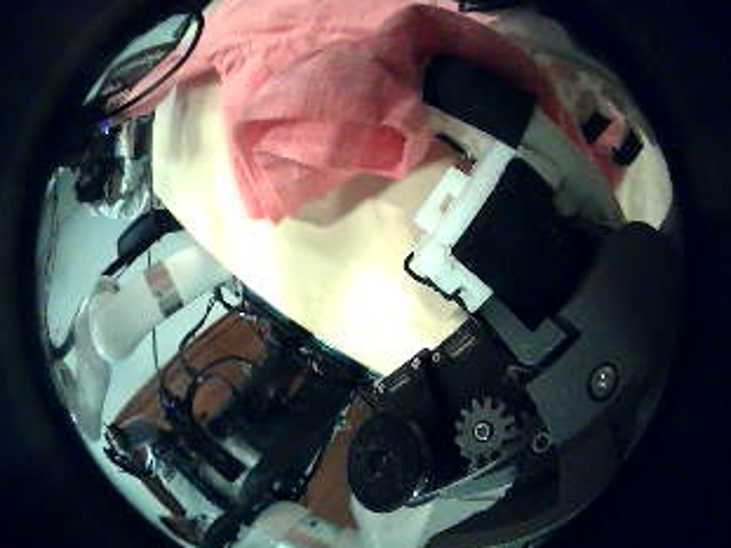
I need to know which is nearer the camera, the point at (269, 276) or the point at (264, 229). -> the point at (264, 229)
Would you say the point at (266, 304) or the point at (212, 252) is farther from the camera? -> the point at (266, 304)
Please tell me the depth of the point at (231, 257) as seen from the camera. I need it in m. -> about 0.205 m
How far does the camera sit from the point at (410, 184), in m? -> about 0.090 m
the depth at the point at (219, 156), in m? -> about 0.130 m
